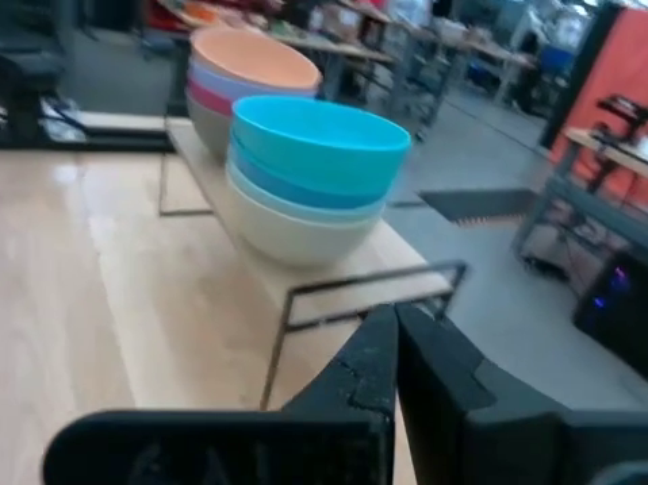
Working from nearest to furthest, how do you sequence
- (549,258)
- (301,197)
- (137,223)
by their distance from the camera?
(301,197) → (137,223) → (549,258)

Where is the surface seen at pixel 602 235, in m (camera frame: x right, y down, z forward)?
(1.693, -0.041, 2.568)

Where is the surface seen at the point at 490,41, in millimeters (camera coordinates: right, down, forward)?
(1970, -2386, 5094)

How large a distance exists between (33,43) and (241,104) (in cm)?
57.4

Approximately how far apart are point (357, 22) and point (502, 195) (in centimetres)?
184.8

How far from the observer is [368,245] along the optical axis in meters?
0.479

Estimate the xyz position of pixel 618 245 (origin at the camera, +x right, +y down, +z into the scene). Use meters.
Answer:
(1.734, 0.016, 2.477)

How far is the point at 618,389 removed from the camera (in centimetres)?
186.0

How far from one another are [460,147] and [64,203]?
4069 millimetres

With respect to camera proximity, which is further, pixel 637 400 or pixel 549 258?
pixel 549 258

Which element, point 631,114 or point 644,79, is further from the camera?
point 644,79

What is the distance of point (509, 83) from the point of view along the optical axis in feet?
19.092

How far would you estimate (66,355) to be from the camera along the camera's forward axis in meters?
0.454

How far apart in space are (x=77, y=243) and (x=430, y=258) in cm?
204.5

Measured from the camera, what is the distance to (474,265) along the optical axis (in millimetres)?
2479

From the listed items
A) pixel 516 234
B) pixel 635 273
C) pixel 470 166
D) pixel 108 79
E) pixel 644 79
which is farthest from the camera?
pixel 644 79

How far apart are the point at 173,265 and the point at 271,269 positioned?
25.4cm

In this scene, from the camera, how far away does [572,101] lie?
15.864 ft

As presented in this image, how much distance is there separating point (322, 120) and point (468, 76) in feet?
20.560

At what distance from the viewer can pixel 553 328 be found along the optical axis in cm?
213.9

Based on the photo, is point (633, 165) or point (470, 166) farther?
point (470, 166)

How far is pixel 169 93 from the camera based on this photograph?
3487mm

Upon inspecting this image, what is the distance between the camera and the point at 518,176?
397.1cm
